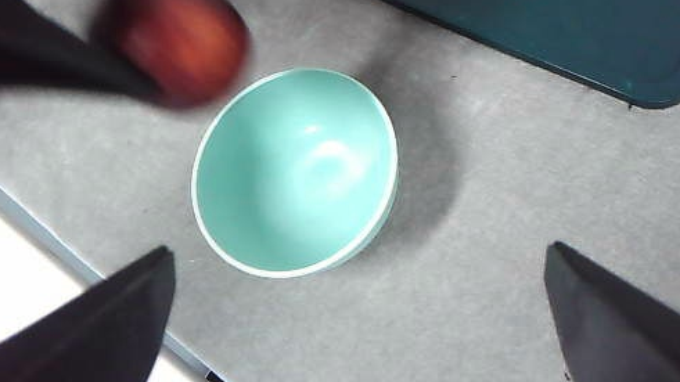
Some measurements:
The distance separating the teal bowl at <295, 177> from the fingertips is 27 centimetres.
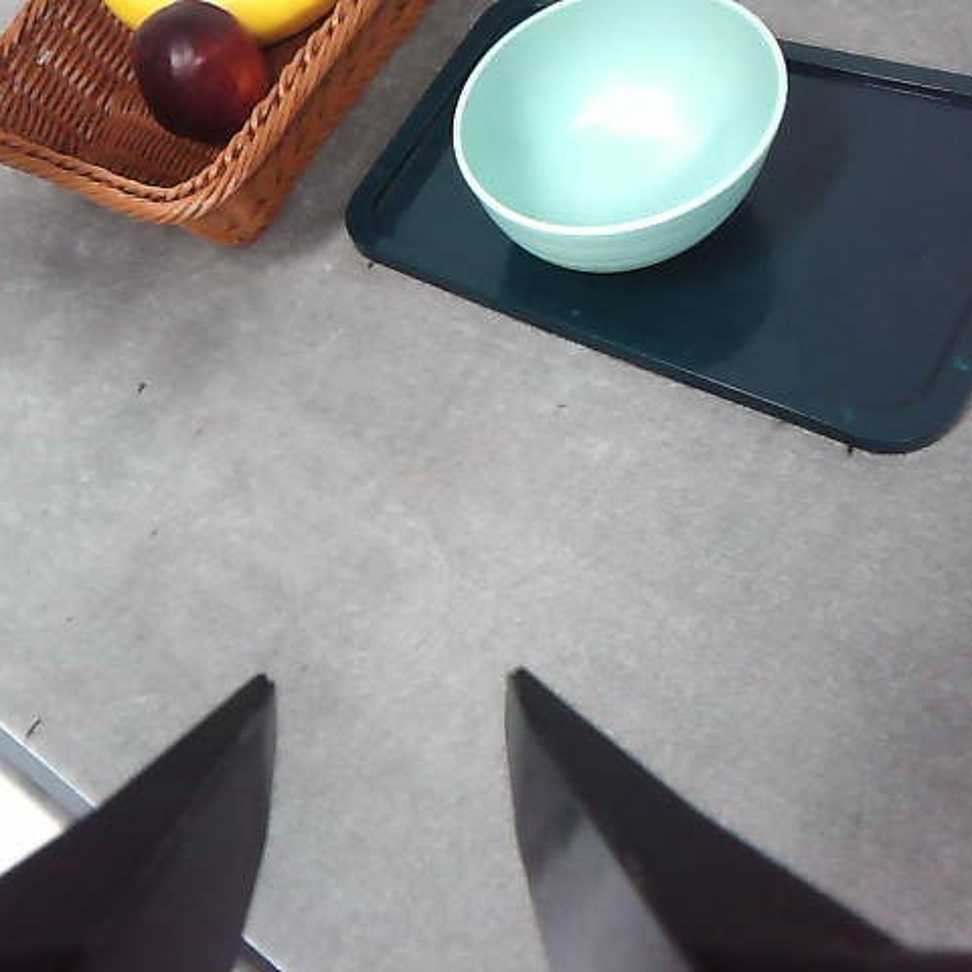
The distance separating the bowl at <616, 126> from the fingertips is 34 centimetres.
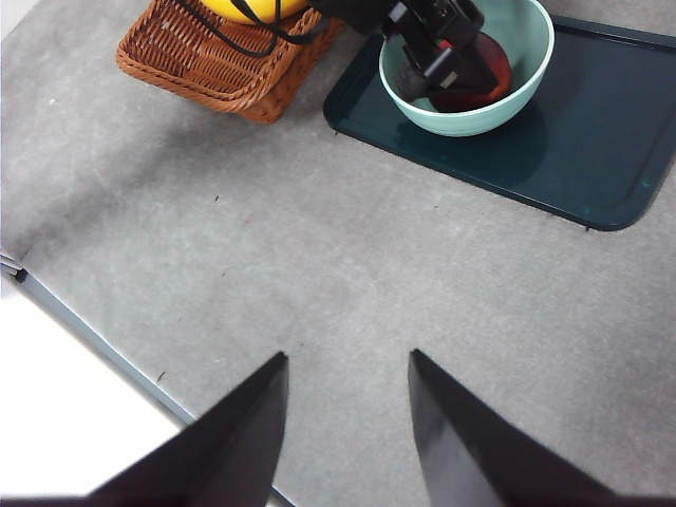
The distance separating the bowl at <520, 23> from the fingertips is 33 centimetres.
